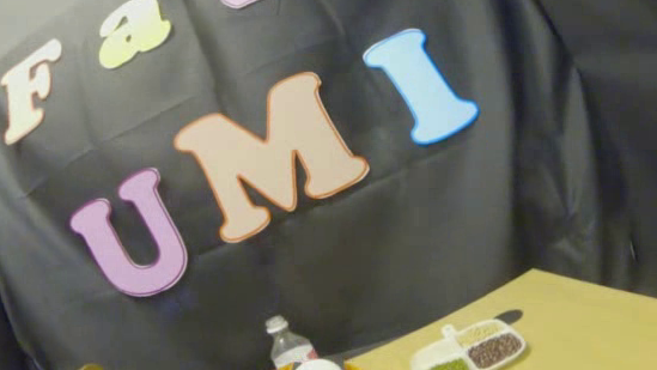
The point at 510,162 appears at a camera distance of 77.6 centimeters.
The distance between the lens and the point at 139,52 is 95.9 centimeters.
The estimated depth of the point at 225,114 from the camera is 91.2 centimeters.
The estimated depth of the point at 269,365 from the camera is 84.0 centimeters.
The depth of the point at 537,299 is 55.8 centimeters.
The 3D distance between the point at 269,365 and the point at 510,162 comes to 77.0 centimeters.
As far as I can tell, the point at 334,276 is 85.2 centimeters from the camera.
The distance from the camera to the point at 309,145 is 88.7 centimeters.
